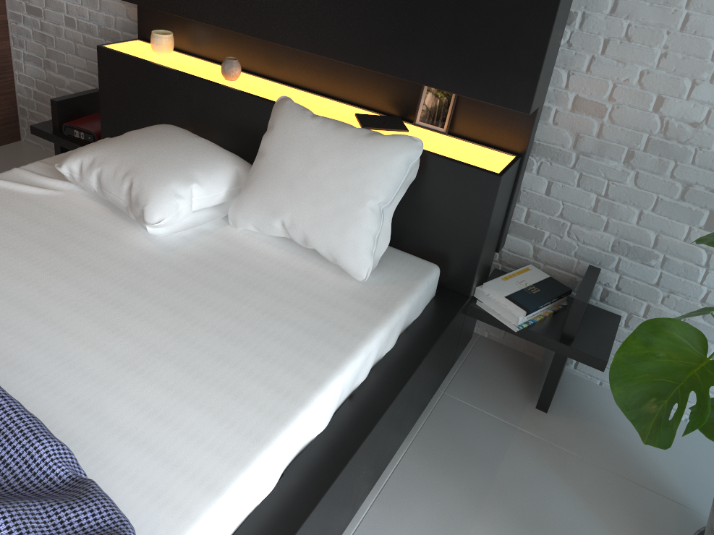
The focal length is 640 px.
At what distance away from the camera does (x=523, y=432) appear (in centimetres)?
208

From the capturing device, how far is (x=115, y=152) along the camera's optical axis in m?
2.02

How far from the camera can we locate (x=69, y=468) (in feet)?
3.64

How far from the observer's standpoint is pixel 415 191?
201 centimetres

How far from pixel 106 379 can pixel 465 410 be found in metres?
1.17

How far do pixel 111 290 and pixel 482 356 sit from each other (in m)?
1.33

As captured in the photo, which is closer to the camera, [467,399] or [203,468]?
[203,468]

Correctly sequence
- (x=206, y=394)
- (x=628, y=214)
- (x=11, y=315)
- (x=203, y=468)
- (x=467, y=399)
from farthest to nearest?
(x=467, y=399) > (x=628, y=214) > (x=11, y=315) > (x=206, y=394) > (x=203, y=468)

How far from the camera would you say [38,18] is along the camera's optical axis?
294 centimetres

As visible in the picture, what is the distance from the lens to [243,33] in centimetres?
221

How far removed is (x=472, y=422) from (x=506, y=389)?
22cm

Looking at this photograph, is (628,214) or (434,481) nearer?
(434,481)

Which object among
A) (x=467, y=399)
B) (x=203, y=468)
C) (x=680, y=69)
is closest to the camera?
(x=203, y=468)

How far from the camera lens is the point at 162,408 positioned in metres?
1.38

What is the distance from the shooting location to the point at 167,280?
1.77m

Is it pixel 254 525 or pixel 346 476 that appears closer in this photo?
pixel 254 525

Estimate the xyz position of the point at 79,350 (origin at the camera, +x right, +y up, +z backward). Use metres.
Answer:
(-0.64, -0.19, -1.50)

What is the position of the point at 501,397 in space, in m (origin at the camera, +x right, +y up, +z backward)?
(0.49, -0.44, -2.21)

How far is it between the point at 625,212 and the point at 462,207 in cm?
53

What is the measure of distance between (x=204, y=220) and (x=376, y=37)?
80 cm

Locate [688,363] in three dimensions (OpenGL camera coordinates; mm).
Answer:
(607, -175, -1187)

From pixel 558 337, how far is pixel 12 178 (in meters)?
1.86

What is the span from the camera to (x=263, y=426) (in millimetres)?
1380
